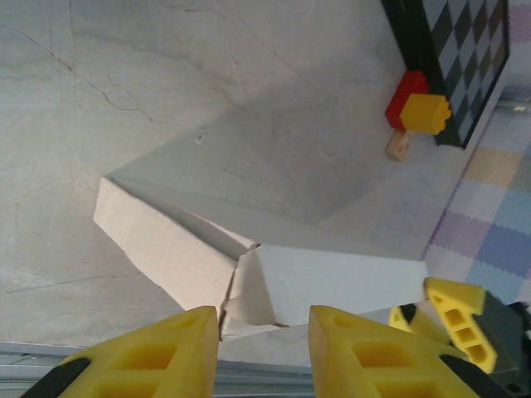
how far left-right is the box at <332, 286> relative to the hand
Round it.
3 cm to the right
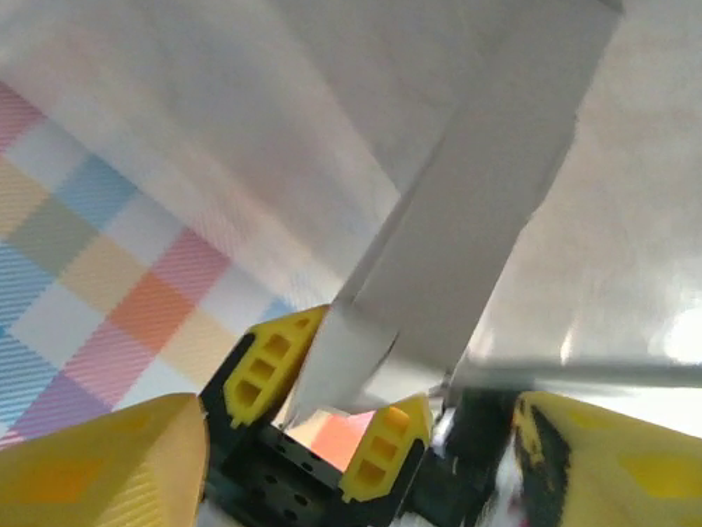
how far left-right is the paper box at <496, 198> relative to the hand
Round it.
4 cm to the right
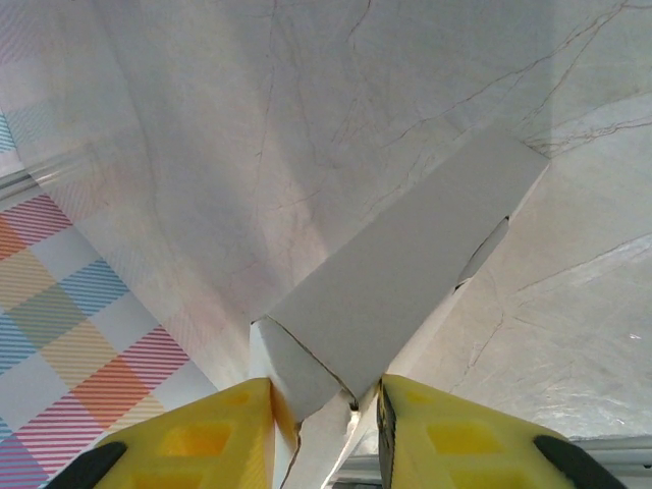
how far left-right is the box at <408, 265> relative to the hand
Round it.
2 cm to the right
